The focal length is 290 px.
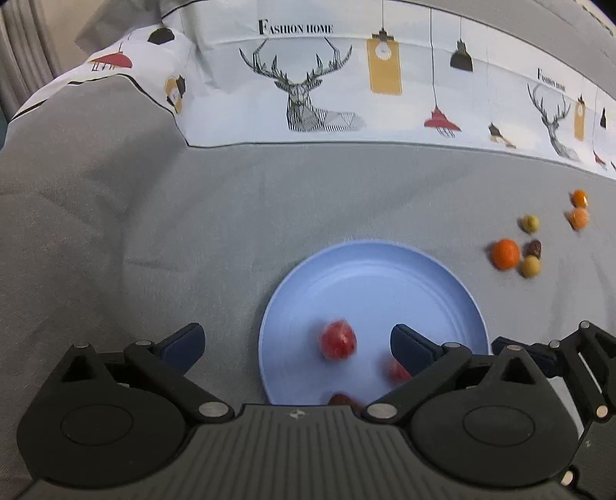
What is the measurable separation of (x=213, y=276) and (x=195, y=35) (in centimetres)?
40.9

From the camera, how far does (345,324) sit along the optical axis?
8.34 inches

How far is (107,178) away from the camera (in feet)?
0.662

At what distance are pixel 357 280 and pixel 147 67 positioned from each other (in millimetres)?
373

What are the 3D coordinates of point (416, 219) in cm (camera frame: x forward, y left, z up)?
(30.8, -13.4, 4.2)

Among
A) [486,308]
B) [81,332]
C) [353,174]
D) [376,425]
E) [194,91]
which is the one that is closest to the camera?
[376,425]

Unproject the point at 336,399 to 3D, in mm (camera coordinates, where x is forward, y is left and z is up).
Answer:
(196, -28, -109)

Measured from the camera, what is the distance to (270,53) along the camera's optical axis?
1.275 ft

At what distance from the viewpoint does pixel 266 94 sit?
0.418 m

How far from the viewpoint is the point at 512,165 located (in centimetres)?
37.9

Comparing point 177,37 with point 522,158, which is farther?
point 522,158

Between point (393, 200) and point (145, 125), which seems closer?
point (145, 125)

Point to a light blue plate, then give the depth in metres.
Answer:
(442, 284), 0.245 metres

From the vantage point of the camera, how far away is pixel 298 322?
0.231m

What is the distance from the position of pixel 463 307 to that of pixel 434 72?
1.432 ft

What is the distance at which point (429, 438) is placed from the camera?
0.047 metres

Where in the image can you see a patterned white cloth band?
[308,85]

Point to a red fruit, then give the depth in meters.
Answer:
(337, 340), 0.206 meters

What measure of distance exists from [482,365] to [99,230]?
0.259 metres

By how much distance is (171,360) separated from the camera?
0.099 meters
